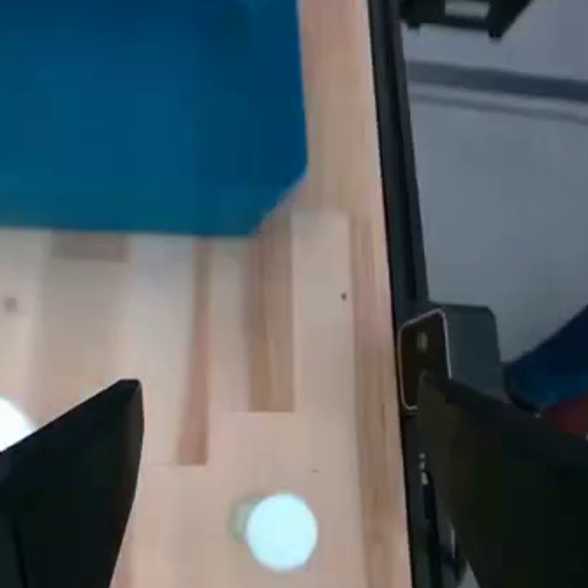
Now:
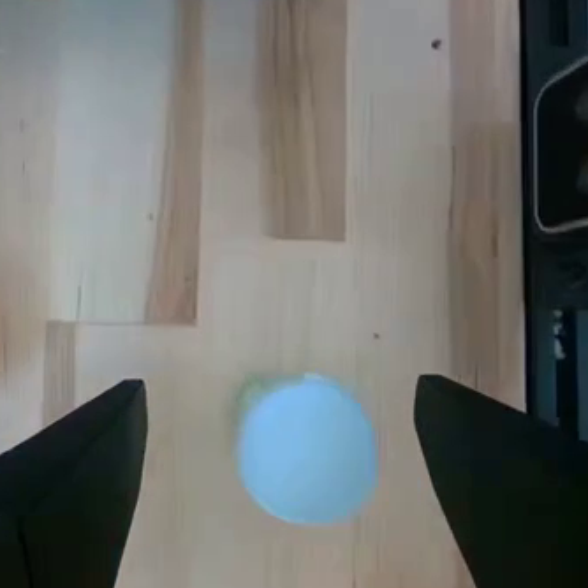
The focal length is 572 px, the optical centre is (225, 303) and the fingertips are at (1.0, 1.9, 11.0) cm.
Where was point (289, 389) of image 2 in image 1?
[265, 501]
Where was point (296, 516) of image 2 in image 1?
[280, 561]
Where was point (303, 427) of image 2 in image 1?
[279, 520]
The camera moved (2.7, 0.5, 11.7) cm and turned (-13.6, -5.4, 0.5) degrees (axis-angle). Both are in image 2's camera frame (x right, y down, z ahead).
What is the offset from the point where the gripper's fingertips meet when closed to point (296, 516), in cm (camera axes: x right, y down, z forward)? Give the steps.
Match in image 1: (280, 561)
Lens distortion: small
With the camera's turn undone = (280, 561) rotated by (13.6, 5.4, -0.5) degrees = (331, 412)
Parallax in y = 412 - 516 = -104 px
Pixels from centre = 412 - 303 = 109 px
Depth = (focal length × move down - pixels from centre × move ahead) / parallax = (572 × 0.5 - 109 × 11.7) / (-104) = (286 - 1275.3) / (-104) = -989.3 / (-104) = 9.5 cm
Right of the camera = (x - centre x) × depth / focal length = (296 - 225) × 9.5 / 572 = 1.2 cm
Down from the camera = (y - centre y) × depth / focal length = (516 - 303) × 9.5 / 572 = 3.5 cm
Offset = (right, down, depth) - fingertips = (1.2, 3.5, 9.5) - (1.0, 1.9, 11.0) = (0.2, 1.6, -1.5) cm
Between the fingers? maybe
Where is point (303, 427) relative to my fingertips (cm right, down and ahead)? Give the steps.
Match in image 1: (279, 520)
Lens distortion: small
With the camera's turn undone = (279, 520) rotated by (13.6, 5.4, -0.5) degrees = (331, 376)
Parallax in y = 376 - 427 = -51 px
Pixels from centre = 376 - 303 = 73 px
Depth = (focal length × move down - pixels from centre × move ahead) / parallax = (572 × 0.5 - 73 × 11.7) / (-51) = (286 - 854.1) / (-51) = -568.1 / (-51) = 11.1 cm
Right of the camera = (x - centre x) × depth / focal length = (303 - 225) × 11.1 / 572 = 1.5 cm
Down from the camera = (y - centre y) × depth / focal length = (427 - 303) × 11.1 / 572 = 2.4 cm
Offset = (right, down, depth) - fingertips = (1.5, 2.4, 11.1) - (1.0, 1.9, 11.0) = (0.5, 0.5, 0.1) cm
Between the fingers? yes
